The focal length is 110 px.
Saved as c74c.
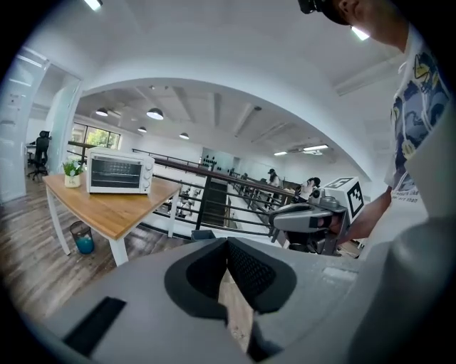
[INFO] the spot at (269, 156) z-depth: 6.7 m
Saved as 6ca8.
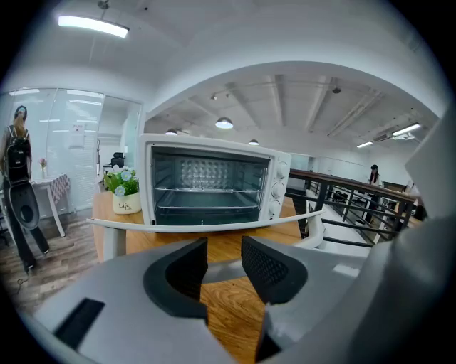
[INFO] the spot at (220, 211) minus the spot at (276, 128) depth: -4.6 m
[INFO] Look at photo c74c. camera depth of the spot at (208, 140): 5.9 m
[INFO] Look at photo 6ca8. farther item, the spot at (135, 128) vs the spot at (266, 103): the spot at (266, 103)
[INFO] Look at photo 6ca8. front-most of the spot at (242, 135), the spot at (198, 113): the spot at (198, 113)
